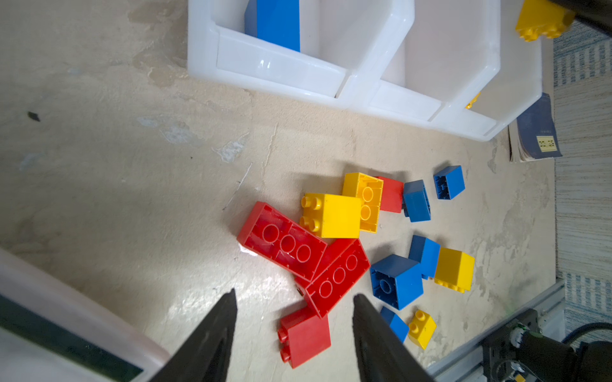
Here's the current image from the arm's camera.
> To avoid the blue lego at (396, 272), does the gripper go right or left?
Left
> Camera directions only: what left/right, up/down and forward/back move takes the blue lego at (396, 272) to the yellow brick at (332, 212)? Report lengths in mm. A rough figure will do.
70 millimetres to the left, then 60 millimetres up, then 40 millimetres back
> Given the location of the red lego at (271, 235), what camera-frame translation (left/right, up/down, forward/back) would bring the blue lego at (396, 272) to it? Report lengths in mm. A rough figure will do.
118 millimetres to the left, then 46 millimetres up, then 52 millimetres back
